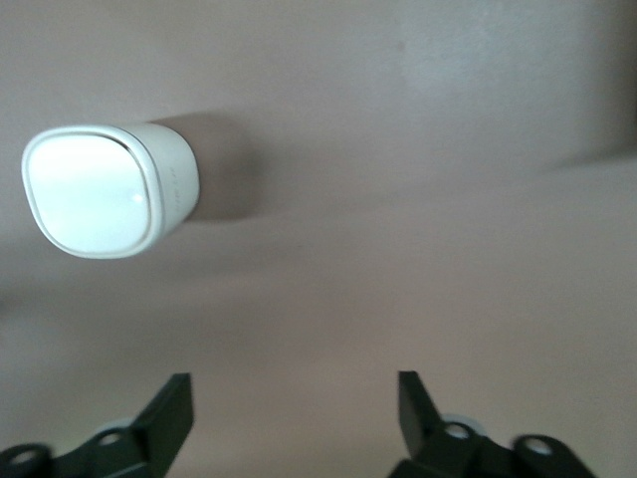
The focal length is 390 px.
Query: Tell me the distance between the camera and the surface at 566,359. Measure in m.
Result: Around 0.542m.
Query: Tell me the distance between the camera and the surface at 181,103. Measure in m.
Result: Around 0.461m.
Query: Tell me the distance between the camera and the surface at 291,252. Measure in m.
Result: Around 0.515m.
Query: Tell me the distance between the camera and the surface at 406,198. Measure in m.
Result: Around 0.482m.
Query: Tell me the distance between the camera and the surface at 288,309. Measure in m.
Result: Around 0.544m.
Query: Tell me the distance between the camera and the surface at 171,311. Measure in m.
Result: Around 0.557m.
